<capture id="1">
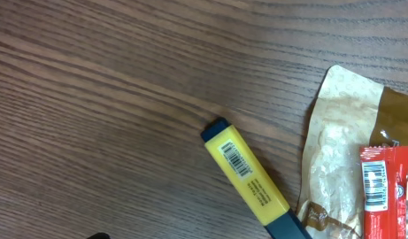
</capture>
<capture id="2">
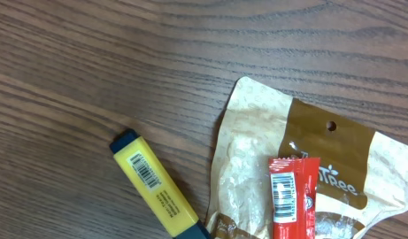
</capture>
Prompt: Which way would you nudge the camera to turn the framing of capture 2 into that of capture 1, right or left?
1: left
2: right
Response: 1

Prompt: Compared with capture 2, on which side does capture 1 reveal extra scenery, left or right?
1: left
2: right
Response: 1

